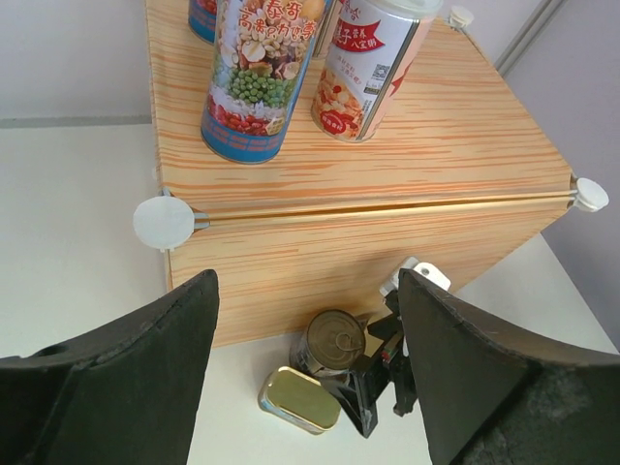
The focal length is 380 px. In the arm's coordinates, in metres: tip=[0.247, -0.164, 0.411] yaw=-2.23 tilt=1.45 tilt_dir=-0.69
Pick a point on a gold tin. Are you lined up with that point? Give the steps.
Gold tin: at (295, 397)
Where the gripper would land if lowered vertically: (228, 414)
Error right in the picture ≈ 0.076 m
Error up in the picture ≈ 0.015 m
Picture right, in the arm's axes = (cos(yaw), sin(yaw)) = (cos(-2.23), sin(-2.23)) = (-0.612, -0.790)
Picture up, in the arm's axes = (-sin(yaw), cos(yaw)) = (0.790, -0.612)
Move = error right * picture right + error up * picture up = 0.076 * (-0.612, -0.790) + 0.015 * (0.790, -0.612) = (-0.035, -0.069) m
Target = tip + move = (0.247, -0.164) + (-0.035, -0.069) = (0.212, -0.233) m
Distance to move = sqrt((-0.035)^2 + (-0.069)^2) = 0.077 m
Lined up (within 0.02 m)? 0.077 >= 0.02, so no
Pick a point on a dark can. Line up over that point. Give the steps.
Dark can: at (332, 341)
Where the gripper would land if lowered vertically: (228, 414)
Error right in the picture ≈ 0.107 m
Error up in the picture ≈ 0.070 m
Picture right, in the arm's axes = (cos(yaw), sin(yaw)) = (cos(-2.23), sin(-2.23)) = (-0.612, -0.790)
Picture up, in the arm's axes = (-sin(yaw), cos(yaw)) = (0.790, -0.612)
Move = error right * picture right + error up * picture up = 0.107 * (-0.612, -0.790) + 0.070 * (0.790, -0.612) = (-0.010, -0.127) m
Target = tip + move = (0.247, -0.164) + (-0.010, -0.127) = (0.237, -0.291) m
Distance to move = sqrt((-0.010)^2 + (-0.127)^2) = 0.127 m
Lined up before moving (within 0.02 m)? 0.127 >= 0.02, so no
